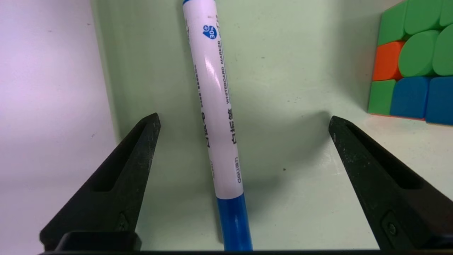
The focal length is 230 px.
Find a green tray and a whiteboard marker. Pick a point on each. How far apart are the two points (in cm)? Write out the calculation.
Green tray: at (283, 212), depth ≈ 13.8 cm
Whiteboard marker: at (212, 89), depth ≈ 11.2 cm
Offset in the image plane ≈ 8.2 cm
Depth offset = 13.8 - 11.2 = 2.6 cm
Straight-line distance = √(offset in the image plane² + depth offset²) = √(8.2² + 2.6²) = 8.6 cm
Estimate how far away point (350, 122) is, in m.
0.109
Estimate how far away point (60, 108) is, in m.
0.130
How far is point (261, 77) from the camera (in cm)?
12.8
